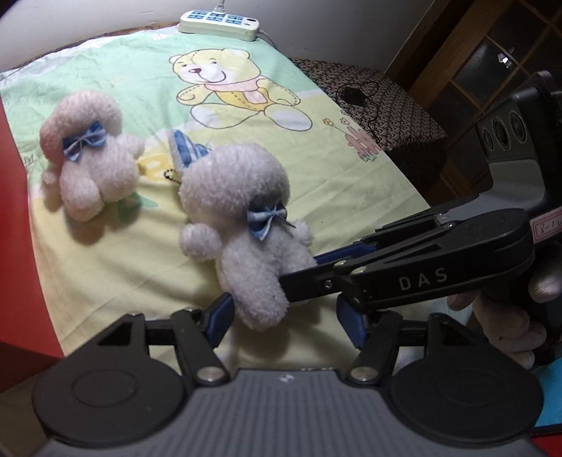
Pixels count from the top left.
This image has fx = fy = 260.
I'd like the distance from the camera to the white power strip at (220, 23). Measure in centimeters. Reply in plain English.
Its depth is about 39.0 cm.
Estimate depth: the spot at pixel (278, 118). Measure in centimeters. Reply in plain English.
It's 32.0 cm away.
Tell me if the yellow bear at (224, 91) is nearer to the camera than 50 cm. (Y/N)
Y.
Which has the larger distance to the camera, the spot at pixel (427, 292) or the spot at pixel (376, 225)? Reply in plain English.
Looks like the spot at pixel (376, 225).
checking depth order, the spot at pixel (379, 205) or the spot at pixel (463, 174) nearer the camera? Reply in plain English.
The spot at pixel (379, 205), by the look of it.
